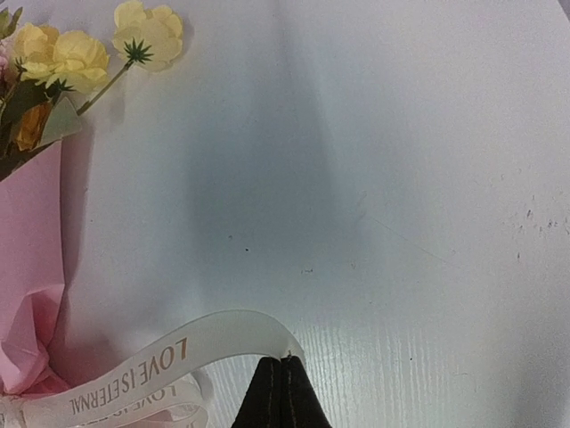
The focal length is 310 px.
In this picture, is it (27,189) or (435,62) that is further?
(435,62)

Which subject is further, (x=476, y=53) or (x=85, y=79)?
(x=476, y=53)

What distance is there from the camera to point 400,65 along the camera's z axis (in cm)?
19.2

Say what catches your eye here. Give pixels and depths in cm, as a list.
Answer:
- paper (32, 268): 14.3 cm
- yellow blooms (146, 32): 16.5 cm

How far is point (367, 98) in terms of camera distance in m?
0.193

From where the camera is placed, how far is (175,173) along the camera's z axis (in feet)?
0.658

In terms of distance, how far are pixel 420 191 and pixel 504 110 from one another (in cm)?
10.4

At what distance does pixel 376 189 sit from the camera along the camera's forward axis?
18.9 cm

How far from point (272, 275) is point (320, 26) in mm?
182

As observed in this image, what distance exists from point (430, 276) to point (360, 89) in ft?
0.441

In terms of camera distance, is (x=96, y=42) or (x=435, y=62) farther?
(x=435, y=62)

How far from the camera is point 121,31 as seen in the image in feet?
0.531

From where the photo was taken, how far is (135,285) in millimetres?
199

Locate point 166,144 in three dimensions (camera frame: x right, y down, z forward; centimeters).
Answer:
(-7.9, -5.0, 20.3)

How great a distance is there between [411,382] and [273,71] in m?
0.239

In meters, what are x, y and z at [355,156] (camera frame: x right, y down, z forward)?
(0.050, -0.037, 0.192)

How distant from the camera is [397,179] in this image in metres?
0.189

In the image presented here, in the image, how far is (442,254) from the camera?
0.601 ft
